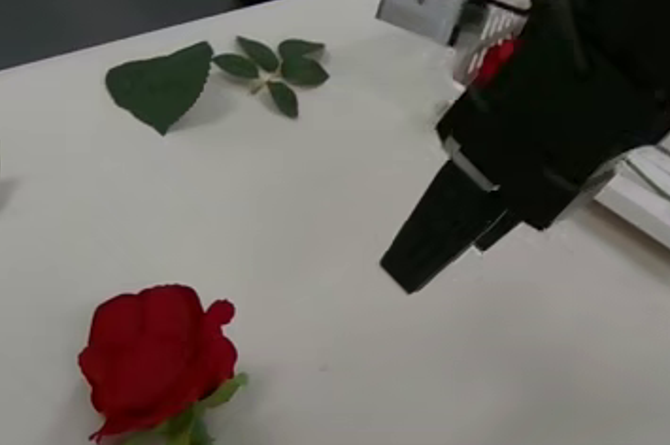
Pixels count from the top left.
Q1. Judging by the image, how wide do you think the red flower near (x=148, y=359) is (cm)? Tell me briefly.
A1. Width-wise, the red flower near (x=148, y=359) comes in at 7 centimetres.

